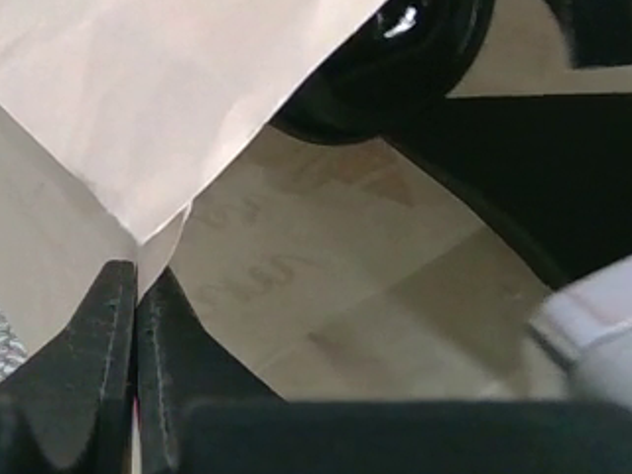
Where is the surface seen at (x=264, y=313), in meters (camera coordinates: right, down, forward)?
(-0.015, 0.021, 0.244)

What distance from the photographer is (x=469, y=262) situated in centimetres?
24.3

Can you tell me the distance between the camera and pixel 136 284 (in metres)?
0.127

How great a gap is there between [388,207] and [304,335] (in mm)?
48

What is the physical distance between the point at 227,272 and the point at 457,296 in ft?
0.215

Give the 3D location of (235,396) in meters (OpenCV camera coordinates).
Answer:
(-0.008, 0.016, 0.086)

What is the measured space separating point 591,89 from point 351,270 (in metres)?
0.085

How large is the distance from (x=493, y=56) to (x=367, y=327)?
0.094 meters

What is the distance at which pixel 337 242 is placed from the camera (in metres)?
0.255

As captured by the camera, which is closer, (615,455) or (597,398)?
(615,455)

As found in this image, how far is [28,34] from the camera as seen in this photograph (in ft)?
0.468

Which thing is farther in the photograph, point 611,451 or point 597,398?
point 597,398

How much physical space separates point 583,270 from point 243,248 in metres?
0.096

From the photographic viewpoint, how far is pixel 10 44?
5.61 inches

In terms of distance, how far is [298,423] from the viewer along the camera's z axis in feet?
0.115

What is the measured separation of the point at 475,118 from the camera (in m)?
0.258

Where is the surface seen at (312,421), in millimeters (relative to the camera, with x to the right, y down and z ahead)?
(0, 7, 35)

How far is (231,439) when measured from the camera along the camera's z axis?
0.117 feet

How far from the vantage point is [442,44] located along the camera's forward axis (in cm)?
26.1
